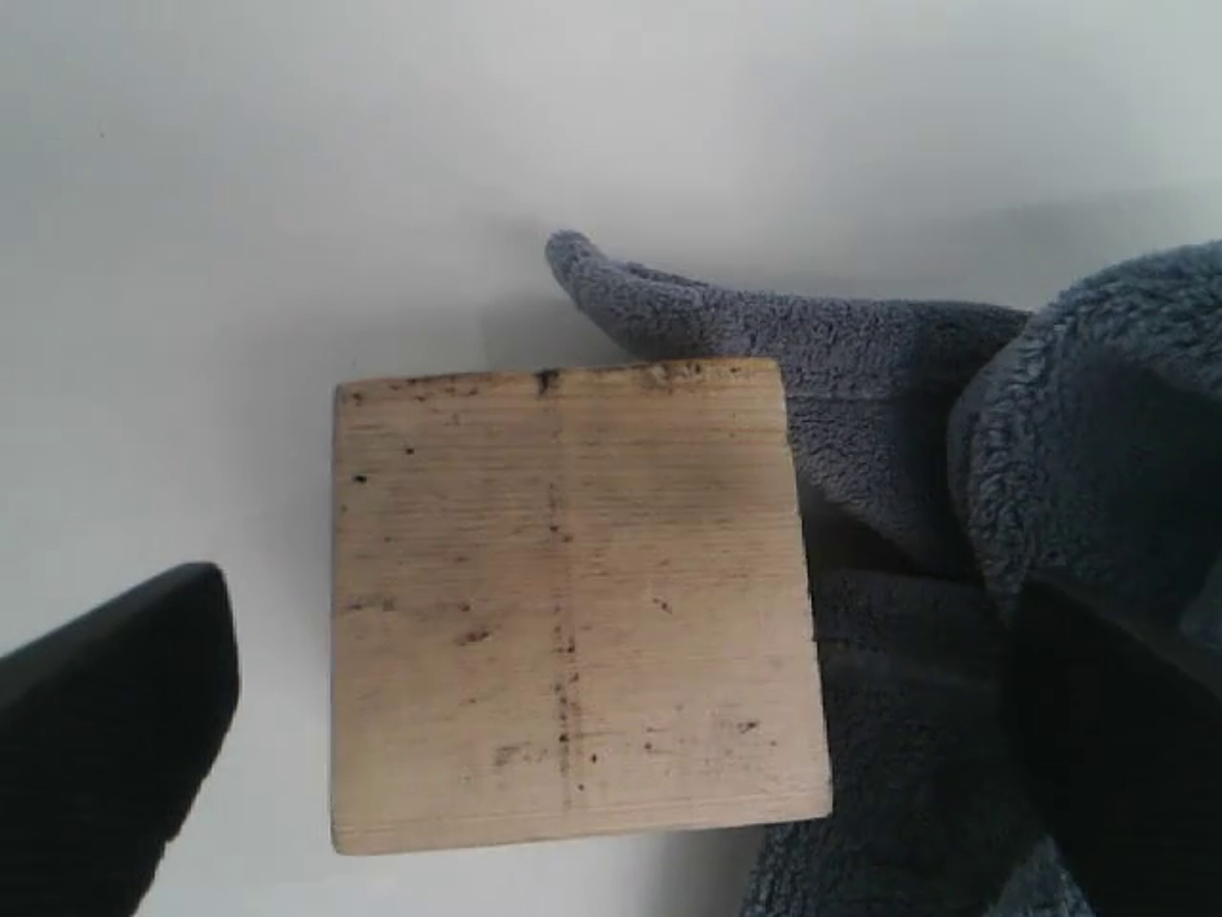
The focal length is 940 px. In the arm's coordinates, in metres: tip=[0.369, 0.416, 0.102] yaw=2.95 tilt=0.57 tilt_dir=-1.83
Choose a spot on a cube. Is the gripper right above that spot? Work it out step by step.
Cube: at (571, 602)
Going straight down, the gripper lands at: (606, 671)
Offset right in the picture ≈ -0.005 m
Offset up in the picture ≈ 0.011 m
Picture right, in the arm's axes = (cos(yaw), sin(yaw)) = (cos(2.95), sin(2.95)) = (-0.982, 0.190)
Picture up, in the arm's axes = (-sin(yaw), cos(yaw)) = (-0.190, -0.982)
Move = offset right × picture right + offset up × picture up = -0.005 × (-0.982, 0.190) + 0.011 × (-0.190, -0.982) = (0.003, -0.012) m
Goal = tip + move = (0.369, 0.416) + (0.003, -0.012) = (0.372, 0.404) m
Length of the move = √(0.003² + (-0.012)²) = 0.012 m
Lined up (within 0.02 m)? 0.012 < 0.02, so yes
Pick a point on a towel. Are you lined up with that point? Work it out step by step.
Towel: at (919, 438)
Going straight down, the gripper lands at: (606, 671)
Offset right in the picture ≈ 0.069 m
Offset up in the picture ≈ 0.048 m
Picture right, in the arm's axes = (cos(yaw), sin(yaw)) = (cos(2.95), sin(2.95)) = (-0.982, 0.190)
Picture up, in the arm's axes = (-sin(yaw), cos(yaw)) = (-0.190, -0.982)
Move = offset right × picture right + offset up × picture up = 0.069 × (-0.982, 0.190) + 0.048 × (-0.190, -0.982) = (-0.077, -0.034) m
Goal = tip + move = (0.369, 0.416) + (-0.077, -0.034) = (0.292, 0.382) m
Length of the move = √((-0.077)² + (-0.034)²) = 0.084 m
Lined up (within 0.02 m)? 0.084 ≥ 0.02, so no
